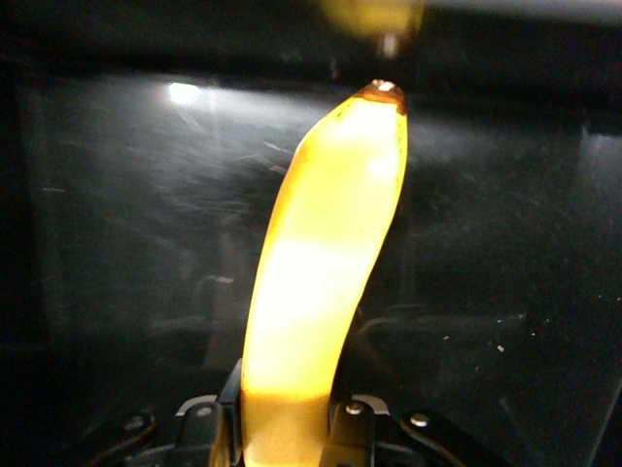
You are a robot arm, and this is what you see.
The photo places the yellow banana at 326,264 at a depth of 4.3 inches.
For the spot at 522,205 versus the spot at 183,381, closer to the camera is the spot at 522,205.
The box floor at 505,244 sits 6.9 inches from the camera.
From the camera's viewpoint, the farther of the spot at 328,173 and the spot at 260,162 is the spot at 260,162.
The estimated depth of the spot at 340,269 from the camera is 4.3 inches.
